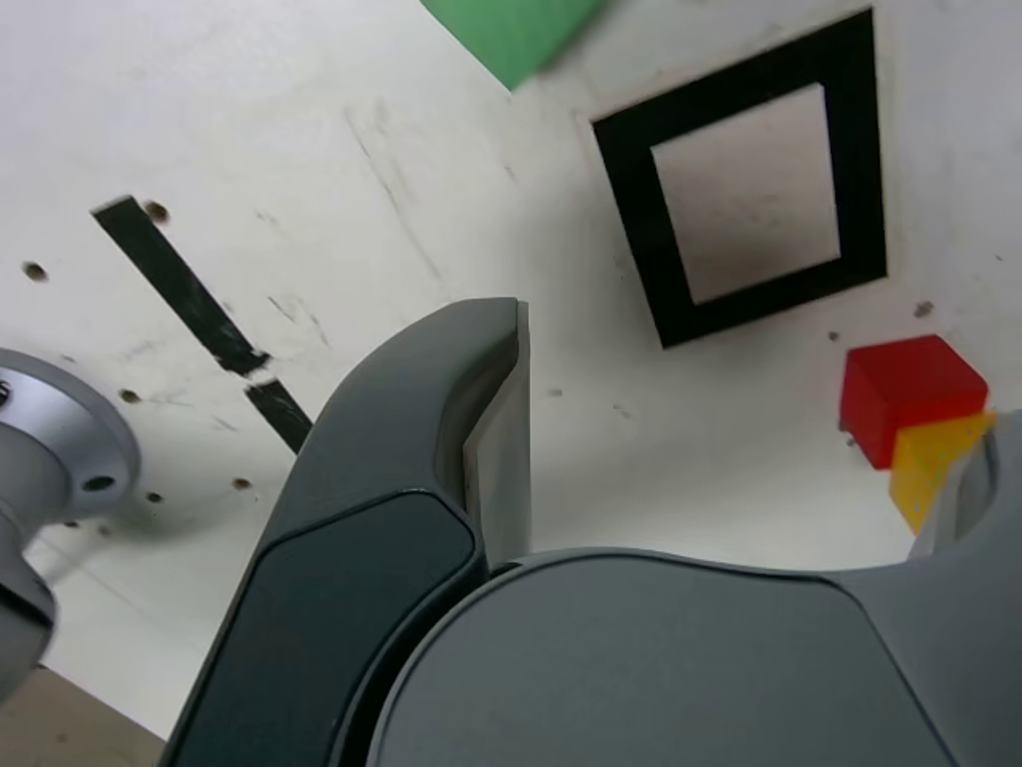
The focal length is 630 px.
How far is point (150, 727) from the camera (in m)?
0.48
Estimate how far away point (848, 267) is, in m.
0.25
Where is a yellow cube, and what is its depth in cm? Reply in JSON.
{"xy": [928, 448], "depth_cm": 24.7}
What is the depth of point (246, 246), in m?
0.25
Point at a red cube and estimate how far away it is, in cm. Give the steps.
Position in the image: (914, 382)
Opposite edges: (841, 426), (955, 355)
Span in pixels = sqrt((955 - 841)**2 + (426 - 355)**2) = 134 px
Real span ~ 5.8 cm
Distance = focal length * real span / span in pixels = 630 * 5.8 / 134 = 27.3 cm
